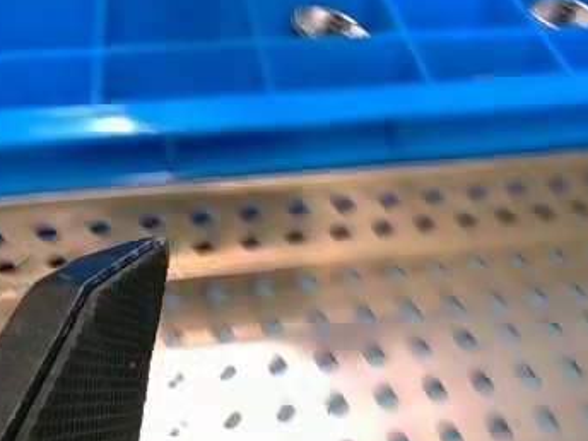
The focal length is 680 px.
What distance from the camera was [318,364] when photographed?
0.194 m

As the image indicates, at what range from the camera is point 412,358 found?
196 millimetres

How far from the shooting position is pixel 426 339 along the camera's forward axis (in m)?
0.200

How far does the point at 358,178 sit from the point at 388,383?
60 millimetres

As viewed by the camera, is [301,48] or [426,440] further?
[301,48]

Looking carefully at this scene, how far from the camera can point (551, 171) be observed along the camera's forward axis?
0.709 ft

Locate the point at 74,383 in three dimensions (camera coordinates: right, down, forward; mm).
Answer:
(-22, 16, 69)

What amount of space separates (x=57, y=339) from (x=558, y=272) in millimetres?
185

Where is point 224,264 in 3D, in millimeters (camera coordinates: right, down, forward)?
(-21, 13, 210)

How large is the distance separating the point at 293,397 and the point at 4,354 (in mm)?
127

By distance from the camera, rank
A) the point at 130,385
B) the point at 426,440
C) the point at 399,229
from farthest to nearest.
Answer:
the point at 399,229 → the point at 426,440 → the point at 130,385

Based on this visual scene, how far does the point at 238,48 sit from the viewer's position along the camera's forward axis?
9.37 inches

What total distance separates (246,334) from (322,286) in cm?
2.8

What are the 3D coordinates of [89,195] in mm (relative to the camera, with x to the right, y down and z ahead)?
(-55, -7, 184)

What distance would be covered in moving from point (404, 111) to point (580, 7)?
15.0 centimetres

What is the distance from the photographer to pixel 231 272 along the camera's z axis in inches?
8.32

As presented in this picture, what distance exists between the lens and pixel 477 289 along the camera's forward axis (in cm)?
21.1

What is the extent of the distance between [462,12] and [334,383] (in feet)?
0.629

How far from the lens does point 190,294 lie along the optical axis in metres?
0.207

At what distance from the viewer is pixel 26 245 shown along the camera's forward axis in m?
0.191

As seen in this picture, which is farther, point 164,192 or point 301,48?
point 301,48

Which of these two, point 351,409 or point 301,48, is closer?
point 351,409

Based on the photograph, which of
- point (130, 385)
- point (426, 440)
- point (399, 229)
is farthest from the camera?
point (399, 229)
